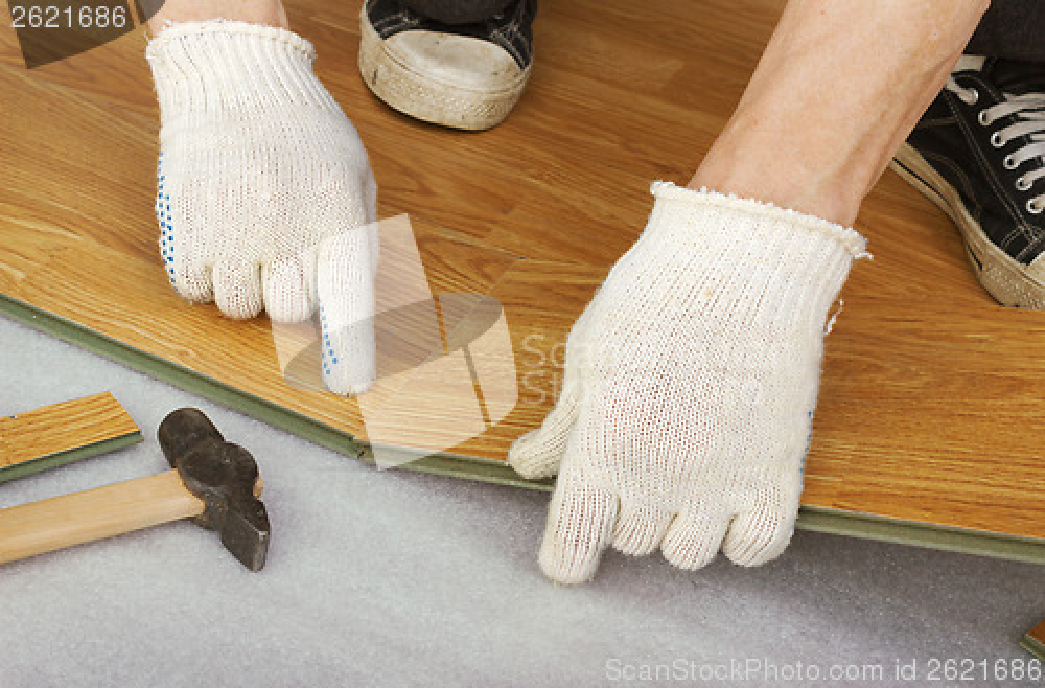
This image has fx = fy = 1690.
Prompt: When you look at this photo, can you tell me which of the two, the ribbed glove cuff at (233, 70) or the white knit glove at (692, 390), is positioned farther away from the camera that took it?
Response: The ribbed glove cuff.

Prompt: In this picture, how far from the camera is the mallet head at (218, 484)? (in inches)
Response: 30.3 inches.

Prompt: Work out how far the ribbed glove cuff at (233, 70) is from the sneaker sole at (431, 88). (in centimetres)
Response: 20.1 centimetres.

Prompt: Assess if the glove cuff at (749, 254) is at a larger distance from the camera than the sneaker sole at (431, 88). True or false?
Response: False.

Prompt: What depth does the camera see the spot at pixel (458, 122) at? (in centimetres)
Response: 106.6 centimetres.

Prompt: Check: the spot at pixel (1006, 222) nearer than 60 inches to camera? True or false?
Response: True.

